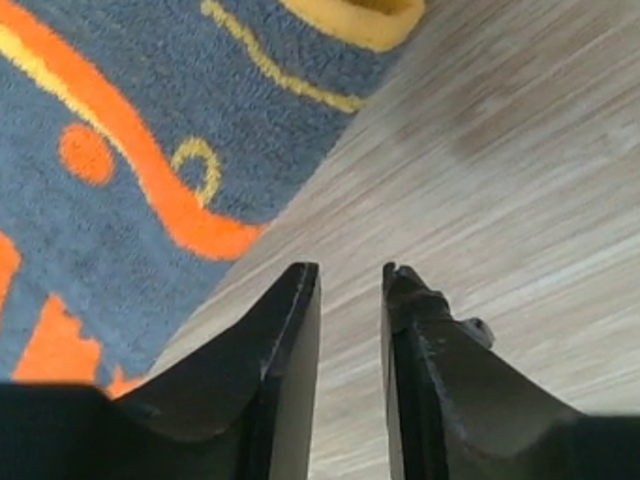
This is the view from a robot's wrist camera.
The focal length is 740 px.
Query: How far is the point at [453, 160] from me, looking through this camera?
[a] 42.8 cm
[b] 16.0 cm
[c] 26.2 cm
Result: [b]
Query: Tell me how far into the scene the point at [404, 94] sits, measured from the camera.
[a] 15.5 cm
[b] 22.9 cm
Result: [a]
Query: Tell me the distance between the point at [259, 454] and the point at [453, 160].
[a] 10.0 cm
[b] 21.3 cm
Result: [a]
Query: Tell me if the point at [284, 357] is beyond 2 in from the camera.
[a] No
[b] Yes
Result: [b]
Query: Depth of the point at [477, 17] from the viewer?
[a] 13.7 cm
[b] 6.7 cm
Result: [a]
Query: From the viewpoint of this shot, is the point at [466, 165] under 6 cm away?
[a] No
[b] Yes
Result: [a]
